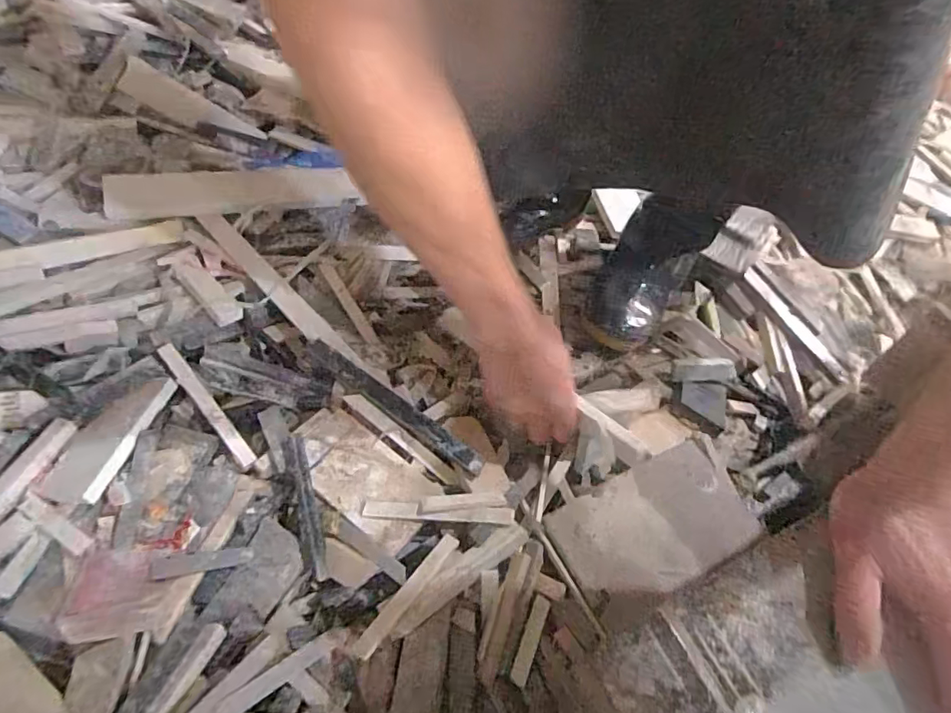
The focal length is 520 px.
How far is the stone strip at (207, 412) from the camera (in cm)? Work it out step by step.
Opposite edges: (161, 346), (253, 468)
Actual span ≈ 13.9 cm
Span in pixels = sqrt((253 - 161)^2 + (468 - 346)^2) = 153 px
Depth = focal length * actual span / span in pixels = 520 * 13.9 / 153 = 47.2 cm
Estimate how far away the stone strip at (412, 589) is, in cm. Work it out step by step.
Opposite edges: (453, 536), (356, 657)
Actual span ≈ 12.5 cm
Span in pixels = sqrt((453 - 356)^2 + (657 - 536)^2) = 155 px
Depth = focal length * actual span / span in pixels = 520 * 12.5 / 155 = 41.9 cm
